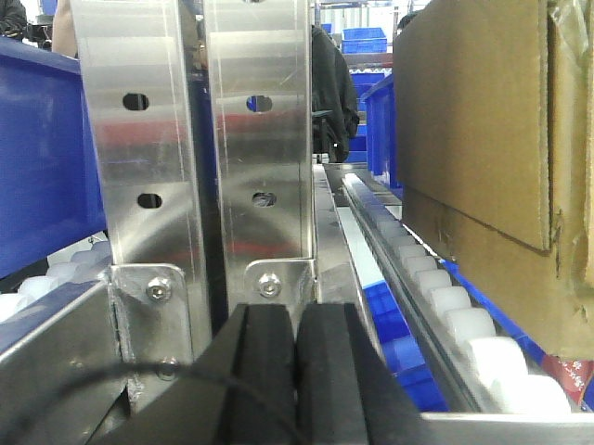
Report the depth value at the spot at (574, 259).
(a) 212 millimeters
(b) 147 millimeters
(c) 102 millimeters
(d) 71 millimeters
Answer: a
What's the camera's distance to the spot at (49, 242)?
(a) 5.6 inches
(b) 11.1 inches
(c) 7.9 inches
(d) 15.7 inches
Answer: d
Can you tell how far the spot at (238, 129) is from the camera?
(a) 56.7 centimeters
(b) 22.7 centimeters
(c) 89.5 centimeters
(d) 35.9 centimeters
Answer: b
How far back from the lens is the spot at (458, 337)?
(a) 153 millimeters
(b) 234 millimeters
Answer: b
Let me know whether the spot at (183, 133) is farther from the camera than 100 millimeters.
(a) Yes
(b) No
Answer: a
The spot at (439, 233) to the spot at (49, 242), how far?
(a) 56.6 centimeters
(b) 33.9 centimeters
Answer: b
